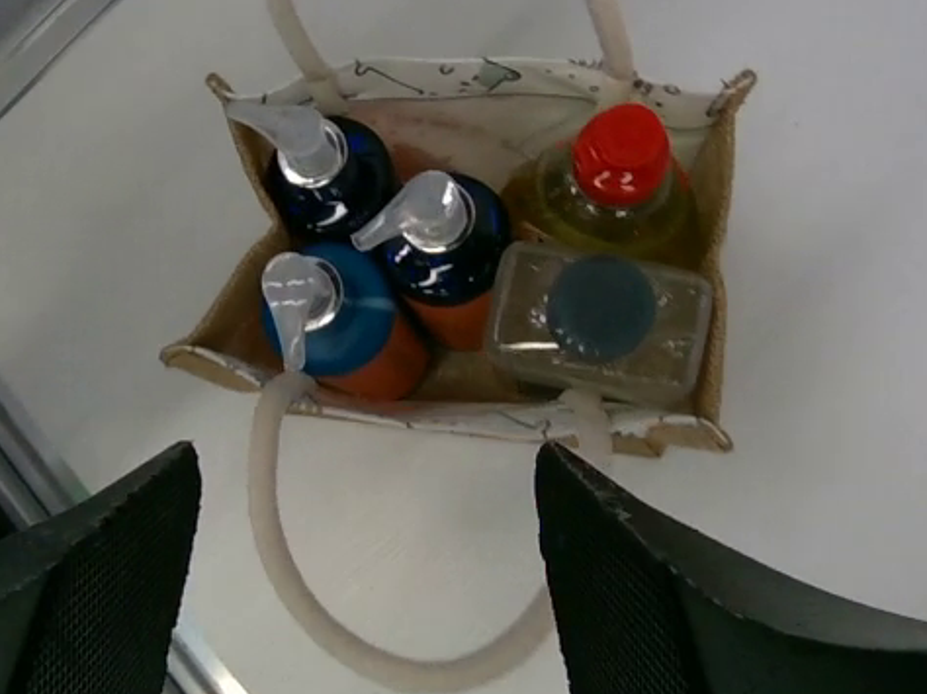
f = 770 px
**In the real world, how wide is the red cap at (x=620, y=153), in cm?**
2.9 centimetres.

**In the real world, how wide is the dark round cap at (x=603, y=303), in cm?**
3.4 centimetres.

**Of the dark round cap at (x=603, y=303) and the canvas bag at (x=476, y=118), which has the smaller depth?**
The dark round cap.

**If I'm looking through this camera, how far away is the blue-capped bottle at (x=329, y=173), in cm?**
29.1 centimetres.

